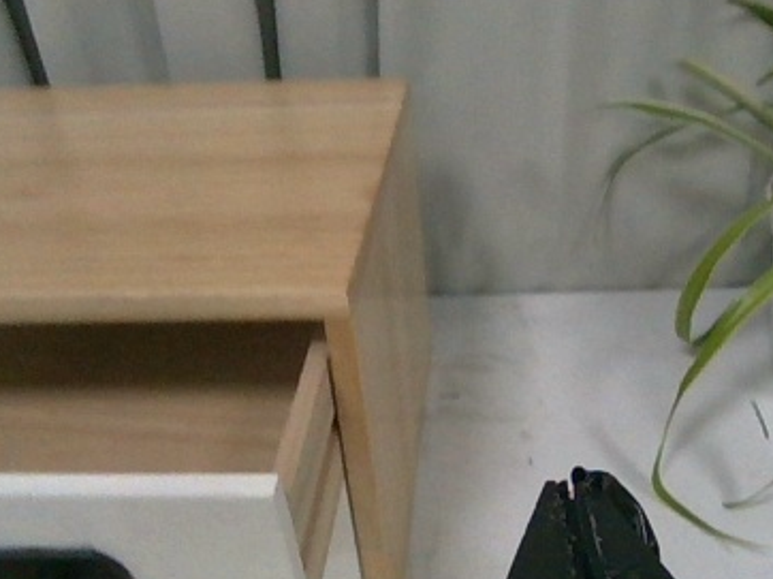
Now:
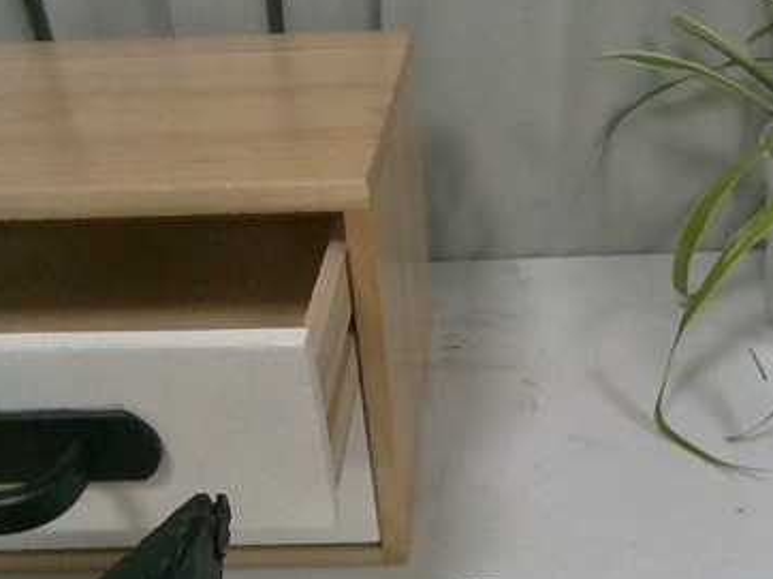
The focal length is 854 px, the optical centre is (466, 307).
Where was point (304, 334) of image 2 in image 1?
[274, 481]
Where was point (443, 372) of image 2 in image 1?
[440, 423]
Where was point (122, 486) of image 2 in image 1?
out of view
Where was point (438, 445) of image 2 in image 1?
[432, 506]
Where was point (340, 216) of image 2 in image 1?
[321, 324]
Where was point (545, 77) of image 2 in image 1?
[549, 118]
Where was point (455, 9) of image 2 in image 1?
[457, 50]
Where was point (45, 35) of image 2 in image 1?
[40, 77]
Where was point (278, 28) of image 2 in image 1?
[274, 71]
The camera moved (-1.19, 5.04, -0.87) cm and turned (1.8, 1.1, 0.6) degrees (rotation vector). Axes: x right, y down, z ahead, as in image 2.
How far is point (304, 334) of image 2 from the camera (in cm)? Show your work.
In image 1: (274, 481)
Lens distortion: small
Corrected for the turn = (274, 481) rotated by (-1.8, -1.1, -0.6) degrees = (257, 512)
Shift in y = 512 - 334 = 178 px
Pixels from centre = 512 - 307 = 205 px
Depth = (focal length * move down - pixels from centre * move ahead) / shift = (854 * 5.04 - 205 * (-0.87)) / 178 = (4304.16 - (-178.35)) / 178 = 4482.51 / 178 = 25.2 cm
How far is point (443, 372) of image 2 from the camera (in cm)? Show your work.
In image 1: (440, 423)
Lens distortion: small
Corrected for the turn = (440, 423) rotated by (-1.8, -1.1, -0.6) degrees = (425, 451)
Shift in y = 451 - 372 = 79 px
Pixels from centre = 451 - 307 = 144 px
Depth = (focal length * move down - pixels from centre * move ahead) / shift = (854 * 5.04 - 144 * (-0.87)) / 79 = (4304.16 - (-125.28)) / 79 = 4429.44 / 79 = 56.1 cm
